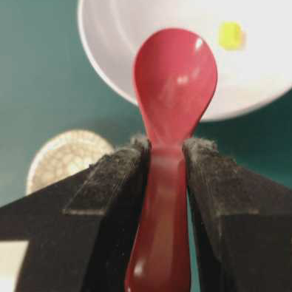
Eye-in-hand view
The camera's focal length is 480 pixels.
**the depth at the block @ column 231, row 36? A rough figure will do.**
about 0.34 m

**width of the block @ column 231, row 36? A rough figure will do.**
about 0.02 m

